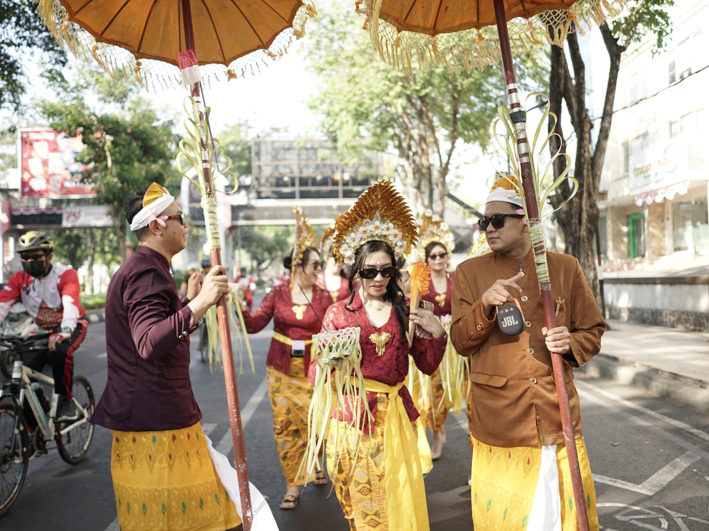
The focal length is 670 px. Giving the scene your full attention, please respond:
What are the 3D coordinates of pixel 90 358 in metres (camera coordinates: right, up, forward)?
(-5.16, -1.83, 13.13)

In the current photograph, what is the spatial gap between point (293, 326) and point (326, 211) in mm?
40594

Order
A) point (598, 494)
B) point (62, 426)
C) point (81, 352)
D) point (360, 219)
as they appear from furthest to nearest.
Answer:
point (81, 352), point (62, 426), point (598, 494), point (360, 219)

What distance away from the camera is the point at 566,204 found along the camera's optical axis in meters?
13.4

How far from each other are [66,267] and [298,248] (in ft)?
6.69

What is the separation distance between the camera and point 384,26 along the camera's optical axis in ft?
12.2

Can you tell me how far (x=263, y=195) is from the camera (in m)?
51.2

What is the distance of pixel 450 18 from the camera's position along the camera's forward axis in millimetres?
3710

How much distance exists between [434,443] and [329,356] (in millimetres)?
3187

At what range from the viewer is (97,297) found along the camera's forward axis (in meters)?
31.1

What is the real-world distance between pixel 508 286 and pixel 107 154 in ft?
78.6

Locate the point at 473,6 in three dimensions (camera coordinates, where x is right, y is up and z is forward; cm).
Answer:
(66, 142, 366)

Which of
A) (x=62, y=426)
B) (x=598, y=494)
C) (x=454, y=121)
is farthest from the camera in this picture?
(x=454, y=121)

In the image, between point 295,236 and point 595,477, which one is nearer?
point 595,477

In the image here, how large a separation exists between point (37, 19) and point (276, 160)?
3968 cm

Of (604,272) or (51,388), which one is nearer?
(51,388)

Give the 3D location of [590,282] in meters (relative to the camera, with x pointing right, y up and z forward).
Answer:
(4.70, -0.35, 13.23)

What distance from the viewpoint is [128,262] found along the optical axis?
10.1 feet

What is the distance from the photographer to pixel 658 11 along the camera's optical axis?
1135 centimetres

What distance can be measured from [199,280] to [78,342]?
3.06 meters

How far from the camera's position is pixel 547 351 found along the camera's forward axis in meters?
3.12

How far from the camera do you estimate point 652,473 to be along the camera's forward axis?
5.29 metres

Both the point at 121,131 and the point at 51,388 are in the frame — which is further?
the point at 121,131
